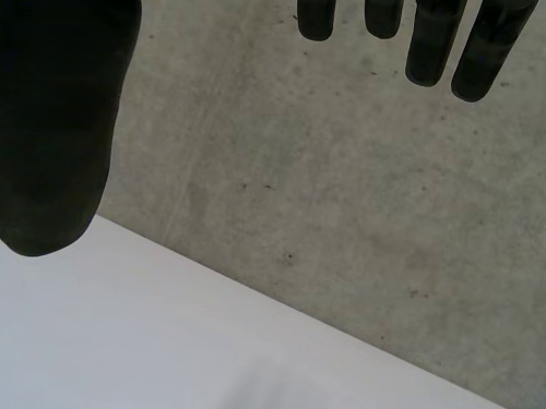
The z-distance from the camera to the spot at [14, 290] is 0.48m.
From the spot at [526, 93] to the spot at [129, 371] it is 0.61m.
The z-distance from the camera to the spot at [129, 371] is 0.43m.
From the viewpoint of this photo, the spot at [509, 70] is 0.58m away.
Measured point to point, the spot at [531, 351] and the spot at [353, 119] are 0.44m apart.
